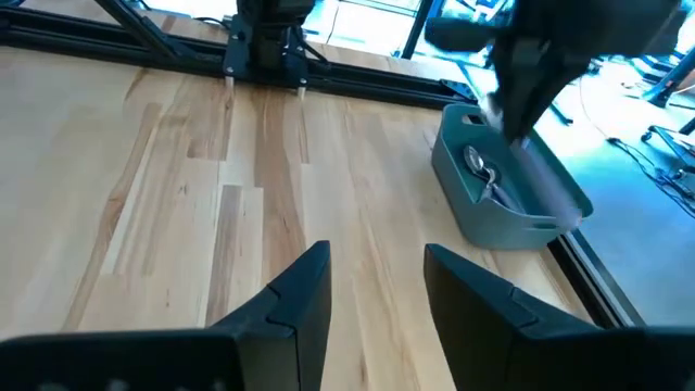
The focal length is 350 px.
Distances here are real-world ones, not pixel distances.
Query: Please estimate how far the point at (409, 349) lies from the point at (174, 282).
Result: around 8.5 in
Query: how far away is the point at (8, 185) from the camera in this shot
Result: around 12.7 in
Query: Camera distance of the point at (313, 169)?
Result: around 17.5 in
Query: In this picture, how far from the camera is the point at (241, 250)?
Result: around 13.4 in
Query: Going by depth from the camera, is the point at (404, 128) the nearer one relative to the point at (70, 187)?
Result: no
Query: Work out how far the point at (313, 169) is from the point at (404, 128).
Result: around 7.7 in
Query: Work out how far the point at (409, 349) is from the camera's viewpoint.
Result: around 12.5 in
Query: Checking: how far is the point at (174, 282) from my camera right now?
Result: around 11.9 in
